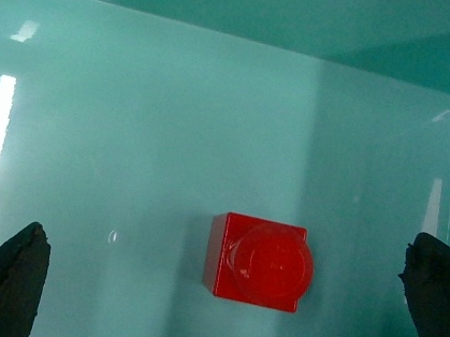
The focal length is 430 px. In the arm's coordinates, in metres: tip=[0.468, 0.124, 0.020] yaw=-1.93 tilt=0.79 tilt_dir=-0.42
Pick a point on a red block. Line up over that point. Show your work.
Red block: at (259, 261)
Where the gripper would land: (191, 256)
Offset right in the picture ≈ 0.017 m
Offset up in the picture ≈ -0.002 m
Picture right, in the arm's axes = (cos(yaw), sin(yaw)) = (cos(-1.93), sin(-1.93)) = (-0.352, -0.936)
Picture up, in the arm's axes = (-sin(yaw), cos(yaw)) = (0.936, -0.352)
Move = offset right × picture right + offset up × picture up = 0.017 × (-0.352, -0.936) + (-0.002) × (0.936, -0.352) = (-0.008, -0.015) m
Target = tip + move = (0.468, 0.124) + (-0.008, -0.015) = (0.460, 0.109) m
Distance to move = √((-0.008)² + (-0.015)²) = 0.017 m
Lined up already (within 0.02 m)? 0.017 < 0.02, so yes
